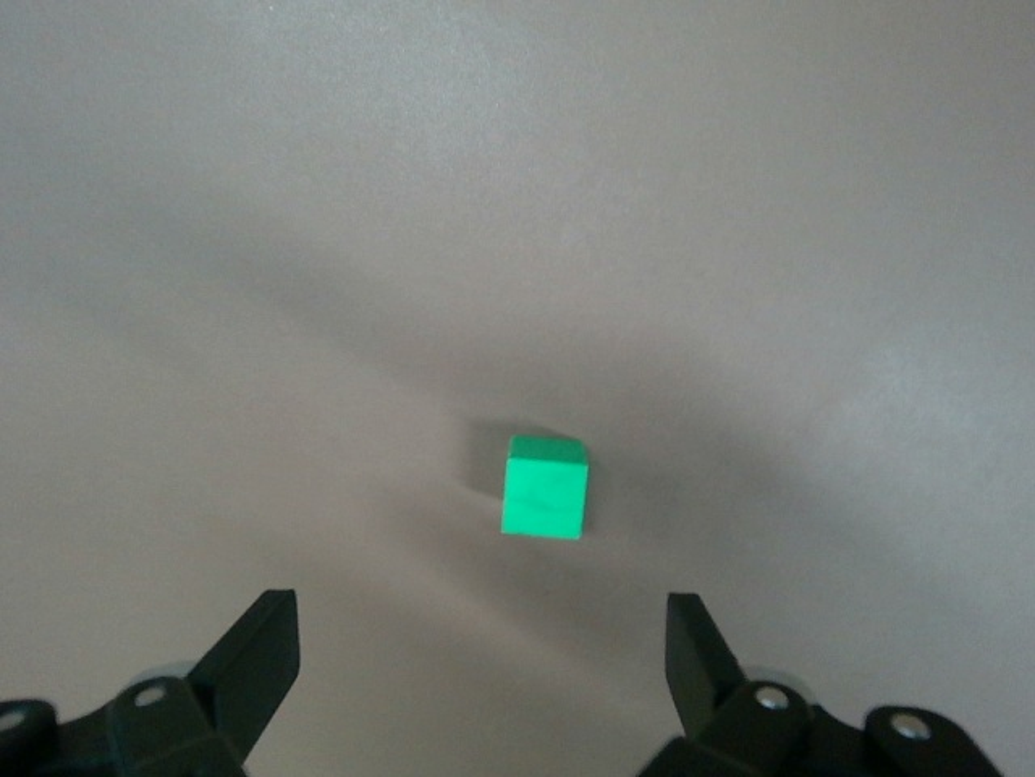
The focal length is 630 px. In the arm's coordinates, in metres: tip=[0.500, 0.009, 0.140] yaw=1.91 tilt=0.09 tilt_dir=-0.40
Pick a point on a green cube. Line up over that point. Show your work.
Green cube: at (544, 489)
Going straight down, the gripper lands at: (510, 511)
Gap right in the picture ≈ 0.014 m
Gap up in the picture ≈ 0.009 m
Picture right, in the arm's axes = (cos(yaw), sin(yaw)) = (cos(1.91), sin(1.91)) = (-0.333, 0.943)
Picture up, in the arm's axes = (-sin(yaw), cos(yaw)) = (-0.943, -0.333)
Move = gap right × picture right + gap up × picture up = 0.014 × (-0.333, 0.943) + 0.009 × (-0.943, -0.333) = (-0.013, 0.010) m
New position = tip + move = (0.500, 0.009) + (-0.013, 0.010) = (0.487, 0.019) m
Length of the move = √((-0.013)² + 0.010²) = 0.016 m
Lined up before the move (within 0.02 m)? 0.016 < 0.02, so yes
